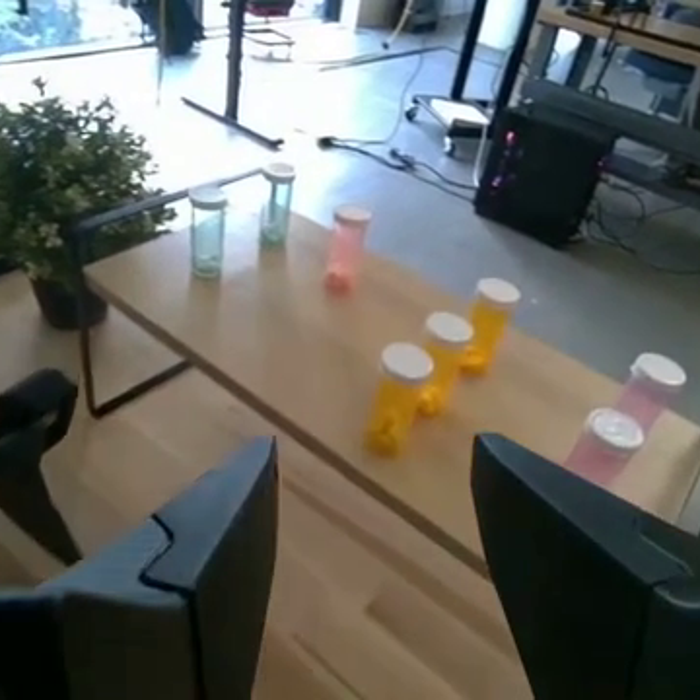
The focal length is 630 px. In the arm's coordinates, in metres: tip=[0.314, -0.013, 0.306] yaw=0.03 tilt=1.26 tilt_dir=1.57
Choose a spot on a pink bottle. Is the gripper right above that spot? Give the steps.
Pink bottle: at (354, 216)
Spot straight below the gripper: below the picture
Error right in the picture ~ 0.021 m
Error up in the picture ~ 0.326 m
Picture right, in the arm's axes = (cos(yaw), sin(yaw)) = (cos(0.03), sin(0.03)) = (1.000, 0.030)
Picture up, in the arm's axes = (-sin(yaw), cos(yaw)) = (-0.030, 1.000)
Move = error right * picture right + error up * picture up = 0.021 * (1.000, 0.030) + 0.326 * (-0.030, 1.000) = (0.011, 0.327) m
Goal = tip + move = (0.314, -0.013) + (0.011, 0.327) = (0.325, 0.314) m
Distance to move = sqrt(0.011**2 + 0.327**2) = 0.327 m
Lined up (within 0.02 m)? 0.327 >= 0.02, so no
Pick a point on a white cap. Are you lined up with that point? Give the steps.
White cap: at (405, 360)
Spot straight below the gripper: below the picture
Error right in the picture ~ 0.042 m
Error up in the picture ~ 0.174 m
Picture right, in the arm's axes = (cos(yaw), sin(yaw)) = (cos(0.03), sin(0.03)) = (1.000, 0.030)
Picture up, in the arm's axes = (-sin(yaw), cos(yaw)) = (-0.030, 1.000)
Move = error right * picture right + error up * picture up = 0.042 * (1.000, 0.030) + 0.174 * (-0.030, 1.000) = (0.037, 0.175) m
Goal = tip + move = (0.314, -0.013) + (0.037, 0.175) = (0.351, 0.162) m
Distance to move = sqrt(0.037**2 + 0.175**2) = 0.179 m
Lined up (within 0.02 m)? 0.179 >= 0.02, so no
